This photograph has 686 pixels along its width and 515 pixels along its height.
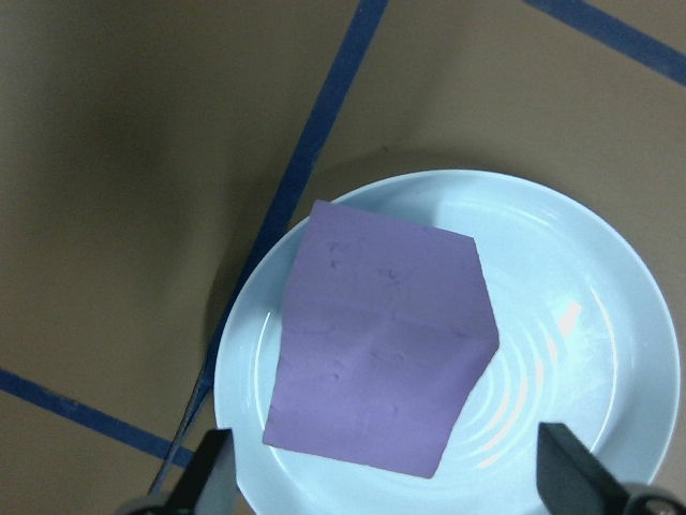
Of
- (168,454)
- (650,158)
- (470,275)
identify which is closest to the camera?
(470,275)

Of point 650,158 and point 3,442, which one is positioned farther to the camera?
point 3,442

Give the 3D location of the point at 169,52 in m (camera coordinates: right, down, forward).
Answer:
(-0.071, -0.082, 0.198)

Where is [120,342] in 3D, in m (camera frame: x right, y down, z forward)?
(-0.102, 0.039, 0.223)

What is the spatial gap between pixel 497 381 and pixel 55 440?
207mm

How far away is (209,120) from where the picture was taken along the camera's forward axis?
203 mm

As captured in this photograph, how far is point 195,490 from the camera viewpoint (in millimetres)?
113

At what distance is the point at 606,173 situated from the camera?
20.3 cm

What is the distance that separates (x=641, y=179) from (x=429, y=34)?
0.105 metres

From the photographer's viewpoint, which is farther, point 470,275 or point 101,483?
point 101,483

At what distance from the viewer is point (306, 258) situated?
0.152 m

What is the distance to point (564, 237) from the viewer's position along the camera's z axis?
0.202 meters

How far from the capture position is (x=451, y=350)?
14.0 centimetres

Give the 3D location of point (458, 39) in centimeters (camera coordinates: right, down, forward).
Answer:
(4.3, -8.5, 19.4)

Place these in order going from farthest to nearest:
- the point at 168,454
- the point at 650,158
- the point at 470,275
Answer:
1. the point at 168,454
2. the point at 650,158
3. the point at 470,275

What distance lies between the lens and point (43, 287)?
0.219 metres

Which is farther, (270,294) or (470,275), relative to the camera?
(270,294)

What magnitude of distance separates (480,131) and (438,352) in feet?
0.336

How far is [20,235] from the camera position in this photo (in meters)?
0.215

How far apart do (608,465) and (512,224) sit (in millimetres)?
116

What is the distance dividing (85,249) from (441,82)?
166 mm

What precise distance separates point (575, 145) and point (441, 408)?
0.123 meters

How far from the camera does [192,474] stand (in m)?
0.119
